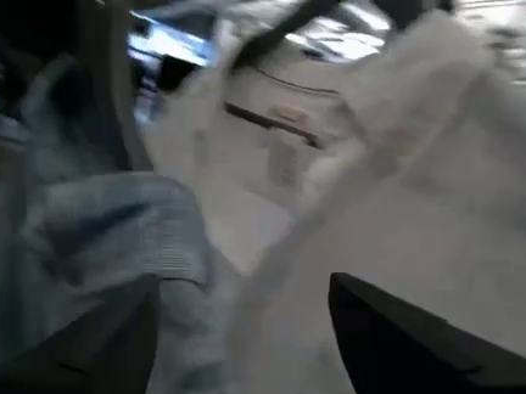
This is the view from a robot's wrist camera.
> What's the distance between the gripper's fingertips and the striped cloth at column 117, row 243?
0.075 m.
